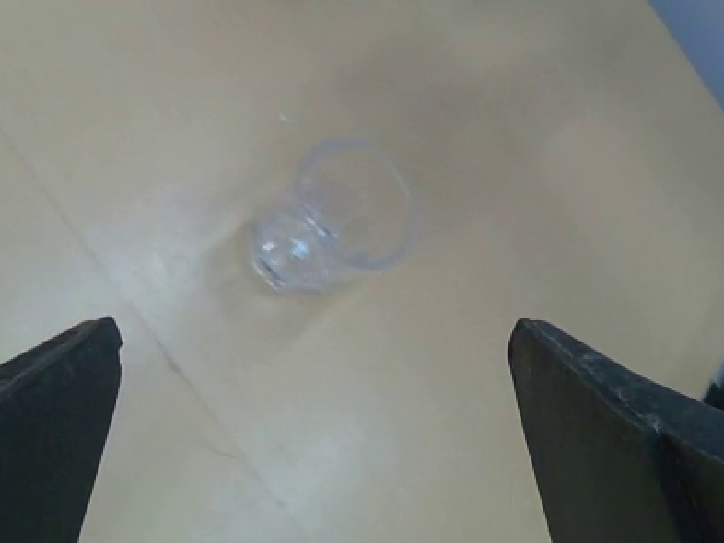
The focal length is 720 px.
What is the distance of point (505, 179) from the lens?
49.7 cm

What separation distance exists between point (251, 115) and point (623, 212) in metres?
0.311

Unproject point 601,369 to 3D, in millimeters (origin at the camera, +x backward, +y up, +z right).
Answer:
(-112, -15, 37)

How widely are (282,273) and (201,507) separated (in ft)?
0.403

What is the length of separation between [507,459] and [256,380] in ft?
0.534

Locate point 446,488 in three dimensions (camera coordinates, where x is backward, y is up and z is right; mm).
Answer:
(-393, -117, 45)

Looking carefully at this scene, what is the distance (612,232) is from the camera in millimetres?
544

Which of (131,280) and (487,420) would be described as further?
(487,420)

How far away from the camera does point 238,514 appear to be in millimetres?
327

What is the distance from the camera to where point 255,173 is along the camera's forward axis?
38.7 centimetres

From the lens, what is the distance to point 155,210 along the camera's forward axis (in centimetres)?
34.9

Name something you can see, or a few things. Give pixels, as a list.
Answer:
- small clear glass tumbler (334, 212)

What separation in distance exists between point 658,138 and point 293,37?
13.86 inches

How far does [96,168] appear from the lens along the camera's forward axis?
34.0 cm

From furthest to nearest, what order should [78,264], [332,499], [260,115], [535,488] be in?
[535,488] → [260,115] → [332,499] → [78,264]

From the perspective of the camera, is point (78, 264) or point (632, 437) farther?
point (78, 264)

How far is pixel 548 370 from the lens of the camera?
0.129 m

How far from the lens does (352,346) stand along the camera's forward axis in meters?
0.388
